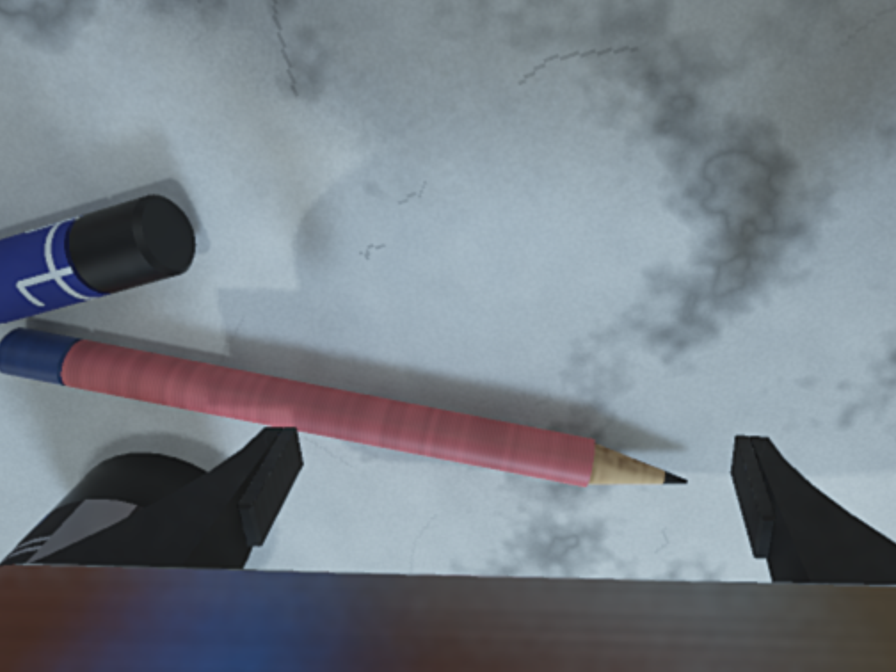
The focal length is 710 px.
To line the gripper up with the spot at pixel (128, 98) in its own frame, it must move five centimetres up.
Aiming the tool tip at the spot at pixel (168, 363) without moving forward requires seven centimetres to the left and zero centimetres up.
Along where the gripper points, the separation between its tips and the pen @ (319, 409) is two centimetres.
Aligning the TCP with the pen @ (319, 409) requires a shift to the left.
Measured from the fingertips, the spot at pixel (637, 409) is four centimetres away.
